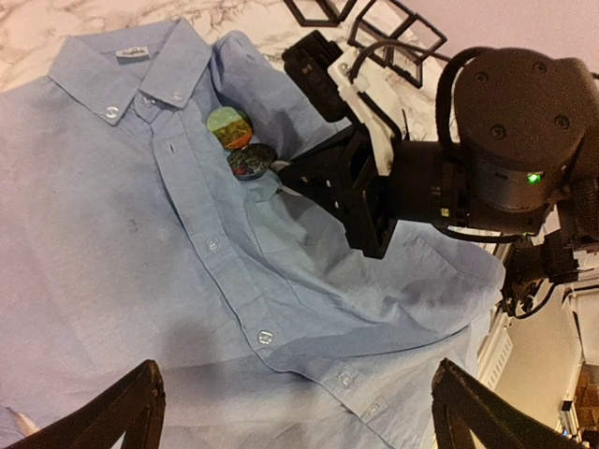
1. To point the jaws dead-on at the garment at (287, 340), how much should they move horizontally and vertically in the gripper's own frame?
0.8 centimeters left, 11.0 centimeters down.
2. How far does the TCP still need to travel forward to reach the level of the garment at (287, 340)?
12.5 centimeters.
